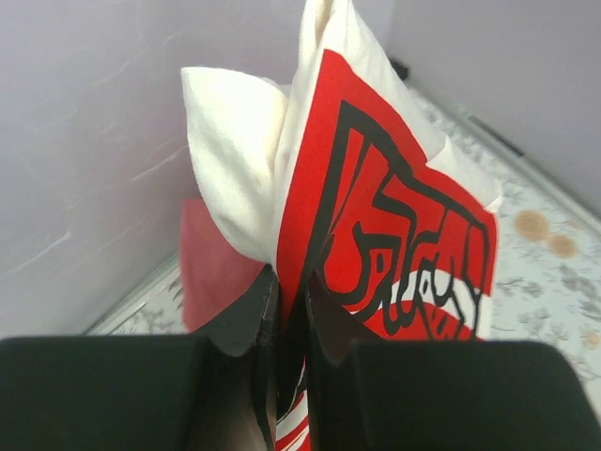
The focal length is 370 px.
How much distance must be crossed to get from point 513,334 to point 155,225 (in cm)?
42.2

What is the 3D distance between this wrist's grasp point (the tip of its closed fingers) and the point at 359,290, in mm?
33

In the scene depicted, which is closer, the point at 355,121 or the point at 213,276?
the point at 355,121

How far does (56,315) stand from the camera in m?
0.412

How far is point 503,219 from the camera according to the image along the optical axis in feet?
1.464

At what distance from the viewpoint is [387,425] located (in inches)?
1.22

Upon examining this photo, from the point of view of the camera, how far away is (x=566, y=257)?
0.425 metres

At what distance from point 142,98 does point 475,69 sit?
37.4cm

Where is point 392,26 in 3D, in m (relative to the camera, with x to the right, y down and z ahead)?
(0.133, -0.271, 0.490)

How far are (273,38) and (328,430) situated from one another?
355mm

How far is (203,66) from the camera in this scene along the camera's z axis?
30.8cm

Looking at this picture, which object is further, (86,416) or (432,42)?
(432,42)

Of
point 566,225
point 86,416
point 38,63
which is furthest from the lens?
point 566,225

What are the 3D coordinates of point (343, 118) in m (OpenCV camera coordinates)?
(0.018, -0.039, 0.132)

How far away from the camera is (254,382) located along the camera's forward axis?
0.213ft

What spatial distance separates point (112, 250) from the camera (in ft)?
1.310

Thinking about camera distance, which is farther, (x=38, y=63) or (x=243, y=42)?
(x=243, y=42)

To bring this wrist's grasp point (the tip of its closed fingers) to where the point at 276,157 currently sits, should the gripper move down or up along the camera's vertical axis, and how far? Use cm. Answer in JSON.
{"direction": "up", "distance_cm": 4.3}

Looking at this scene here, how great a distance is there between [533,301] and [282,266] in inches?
16.10

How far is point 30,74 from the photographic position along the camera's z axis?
0.717 feet

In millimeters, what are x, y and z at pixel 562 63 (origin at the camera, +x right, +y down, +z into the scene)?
(256, -157, 345)

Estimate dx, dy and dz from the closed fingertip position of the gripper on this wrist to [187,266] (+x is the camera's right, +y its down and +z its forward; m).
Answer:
(-0.091, 0.015, 0.173)

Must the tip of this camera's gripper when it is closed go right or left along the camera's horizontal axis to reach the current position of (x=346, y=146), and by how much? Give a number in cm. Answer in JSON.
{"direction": "right", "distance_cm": 2.1}

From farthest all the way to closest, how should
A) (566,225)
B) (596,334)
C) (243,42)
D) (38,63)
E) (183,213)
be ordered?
1. (566,225)
2. (596,334)
3. (183,213)
4. (243,42)
5. (38,63)

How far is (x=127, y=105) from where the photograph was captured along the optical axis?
0.927 feet

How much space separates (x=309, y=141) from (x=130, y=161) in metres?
0.254

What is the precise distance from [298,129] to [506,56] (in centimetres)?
37.7
